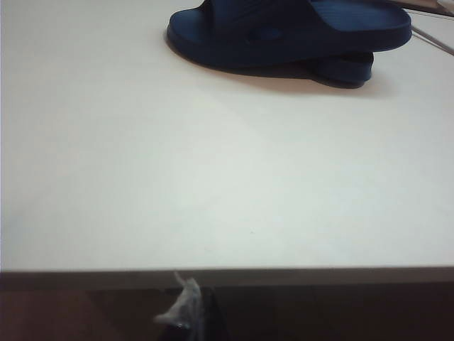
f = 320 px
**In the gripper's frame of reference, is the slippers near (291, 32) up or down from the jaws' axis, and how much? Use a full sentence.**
The gripper's vertical error to the slippers near (291, 32), expressed in its own frame, is 42 mm up.

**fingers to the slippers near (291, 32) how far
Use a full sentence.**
Right now, the slippers near (291, 32) is 314 mm from the gripper tips.

